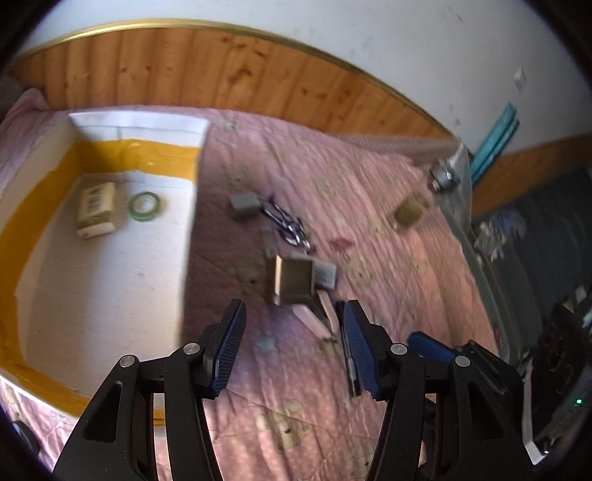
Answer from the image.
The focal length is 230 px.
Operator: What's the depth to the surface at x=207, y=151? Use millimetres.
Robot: 381mm
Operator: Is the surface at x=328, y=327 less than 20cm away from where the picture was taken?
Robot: No
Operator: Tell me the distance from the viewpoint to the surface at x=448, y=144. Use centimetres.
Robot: 67.2cm
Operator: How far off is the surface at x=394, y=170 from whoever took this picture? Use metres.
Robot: 0.669m
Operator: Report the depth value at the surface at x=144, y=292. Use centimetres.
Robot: 21.3cm
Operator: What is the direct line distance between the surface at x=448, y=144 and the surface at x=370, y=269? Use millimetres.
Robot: 710mm
